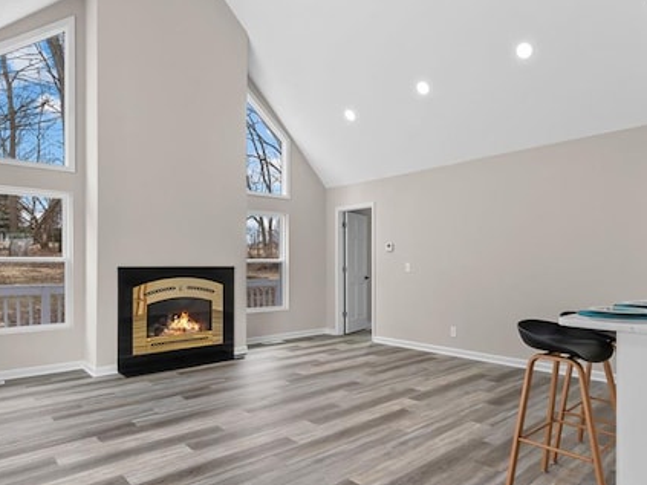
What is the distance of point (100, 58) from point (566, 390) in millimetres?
5249

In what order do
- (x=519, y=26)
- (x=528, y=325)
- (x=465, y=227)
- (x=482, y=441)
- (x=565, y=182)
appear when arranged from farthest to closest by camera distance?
(x=465, y=227) > (x=565, y=182) > (x=519, y=26) > (x=482, y=441) > (x=528, y=325)

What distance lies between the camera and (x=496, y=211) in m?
5.35

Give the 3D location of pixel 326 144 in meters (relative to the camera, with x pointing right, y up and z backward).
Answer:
(0.06, 1.42, -6.92)

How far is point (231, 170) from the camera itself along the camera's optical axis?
5.95 m

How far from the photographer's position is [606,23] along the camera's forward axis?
362 cm

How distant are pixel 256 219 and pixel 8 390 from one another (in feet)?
11.8

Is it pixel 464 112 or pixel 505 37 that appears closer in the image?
pixel 505 37

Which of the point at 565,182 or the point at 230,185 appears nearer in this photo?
the point at 565,182

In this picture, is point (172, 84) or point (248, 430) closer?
point (248, 430)

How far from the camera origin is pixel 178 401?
13.6 feet

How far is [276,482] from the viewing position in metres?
2.61

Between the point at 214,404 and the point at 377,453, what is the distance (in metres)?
1.65

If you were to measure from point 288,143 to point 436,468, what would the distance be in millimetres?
5532

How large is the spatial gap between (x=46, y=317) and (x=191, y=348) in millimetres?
1530

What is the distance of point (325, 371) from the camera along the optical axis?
5076 millimetres

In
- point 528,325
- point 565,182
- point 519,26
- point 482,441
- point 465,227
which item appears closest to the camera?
point 528,325

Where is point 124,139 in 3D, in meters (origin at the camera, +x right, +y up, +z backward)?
(-2.09, 1.09, -5.23)

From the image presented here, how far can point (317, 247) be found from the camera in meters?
7.59

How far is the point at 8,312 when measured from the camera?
512 cm

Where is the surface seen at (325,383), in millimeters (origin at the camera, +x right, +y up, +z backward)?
(28, -1362, -4579)

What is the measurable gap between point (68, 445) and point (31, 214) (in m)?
2.92

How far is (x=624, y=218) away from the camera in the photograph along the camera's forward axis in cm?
430
